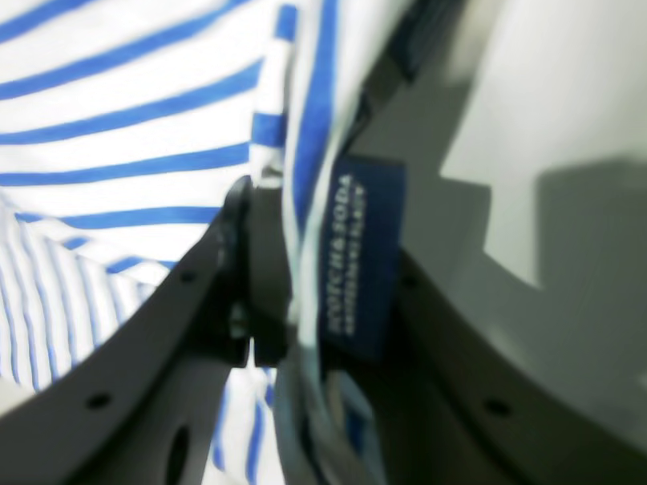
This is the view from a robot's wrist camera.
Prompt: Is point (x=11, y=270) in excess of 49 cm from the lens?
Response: No.

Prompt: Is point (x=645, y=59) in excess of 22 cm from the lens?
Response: No.

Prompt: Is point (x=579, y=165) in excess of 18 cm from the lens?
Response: No.

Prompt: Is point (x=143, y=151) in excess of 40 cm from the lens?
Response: No.

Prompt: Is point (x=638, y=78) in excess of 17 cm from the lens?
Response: No.

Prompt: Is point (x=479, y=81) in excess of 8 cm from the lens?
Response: Yes.

